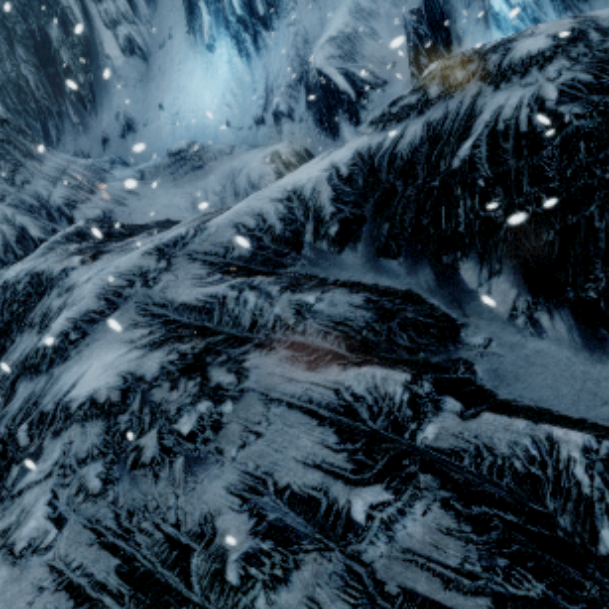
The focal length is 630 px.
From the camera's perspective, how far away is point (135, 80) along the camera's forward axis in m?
27.3

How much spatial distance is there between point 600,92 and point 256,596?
4.30 meters

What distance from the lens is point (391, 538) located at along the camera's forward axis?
356cm

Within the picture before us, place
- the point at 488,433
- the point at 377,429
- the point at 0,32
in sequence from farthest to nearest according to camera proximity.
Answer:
the point at 0,32, the point at 377,429, the point at 488,433

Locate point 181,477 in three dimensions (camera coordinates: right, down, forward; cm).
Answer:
(-76, 107, 454)

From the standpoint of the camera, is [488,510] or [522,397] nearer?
[488,510]

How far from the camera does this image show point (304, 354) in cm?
505

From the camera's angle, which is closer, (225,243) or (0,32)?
(225,243)

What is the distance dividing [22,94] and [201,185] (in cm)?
1613

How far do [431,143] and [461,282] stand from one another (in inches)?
65.7

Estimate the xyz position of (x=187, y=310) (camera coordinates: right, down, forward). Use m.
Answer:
(-1.04, 0.00, 6.16)

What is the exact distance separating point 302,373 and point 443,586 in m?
1.89

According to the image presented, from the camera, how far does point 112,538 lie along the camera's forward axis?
445 centimetres

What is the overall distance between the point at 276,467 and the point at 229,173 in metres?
15.1

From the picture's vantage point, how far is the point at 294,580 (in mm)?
3684

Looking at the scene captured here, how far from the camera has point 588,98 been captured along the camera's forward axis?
469cm

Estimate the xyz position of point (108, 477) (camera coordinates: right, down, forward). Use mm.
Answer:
(-1286, 1110, 4805)

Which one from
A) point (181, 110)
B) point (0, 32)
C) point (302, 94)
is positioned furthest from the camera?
point (0, 32)

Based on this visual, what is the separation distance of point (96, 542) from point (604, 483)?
10.1 feet

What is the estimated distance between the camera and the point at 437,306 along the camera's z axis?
5.07m

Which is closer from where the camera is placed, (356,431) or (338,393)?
(356,431)

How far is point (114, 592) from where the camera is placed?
4127mm

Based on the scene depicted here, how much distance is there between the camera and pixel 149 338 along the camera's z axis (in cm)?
582
